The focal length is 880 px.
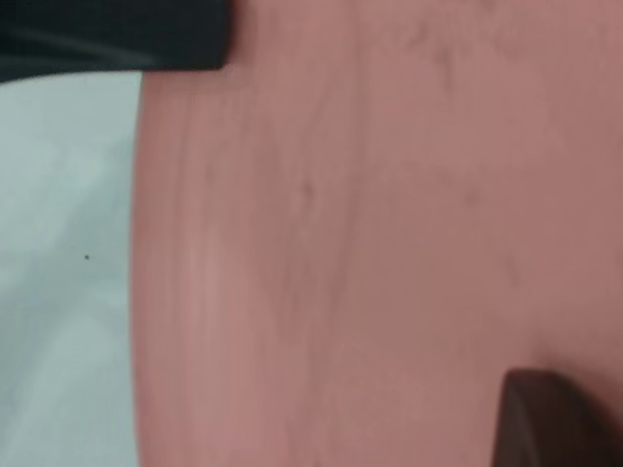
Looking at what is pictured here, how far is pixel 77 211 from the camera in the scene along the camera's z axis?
0.534 m

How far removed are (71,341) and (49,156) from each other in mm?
133

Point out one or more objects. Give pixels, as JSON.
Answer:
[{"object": "plate", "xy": [404, 240]}]

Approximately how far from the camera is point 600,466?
0.104m

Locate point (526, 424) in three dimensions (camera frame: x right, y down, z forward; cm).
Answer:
(2.7, 2.4, 11.4)

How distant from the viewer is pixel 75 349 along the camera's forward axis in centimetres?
49.9

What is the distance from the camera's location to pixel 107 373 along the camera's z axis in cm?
47.9

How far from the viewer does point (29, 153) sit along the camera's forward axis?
1.895 feet

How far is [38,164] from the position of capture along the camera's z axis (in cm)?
57.0

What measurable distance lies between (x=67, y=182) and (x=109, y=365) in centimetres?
13.2

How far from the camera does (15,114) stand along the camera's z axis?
1.970 feet

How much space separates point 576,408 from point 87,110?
48.4 cm

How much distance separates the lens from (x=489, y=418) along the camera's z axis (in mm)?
147

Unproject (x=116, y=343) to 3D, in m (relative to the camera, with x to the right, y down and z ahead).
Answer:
(-0.108, 0.061, 0.483)
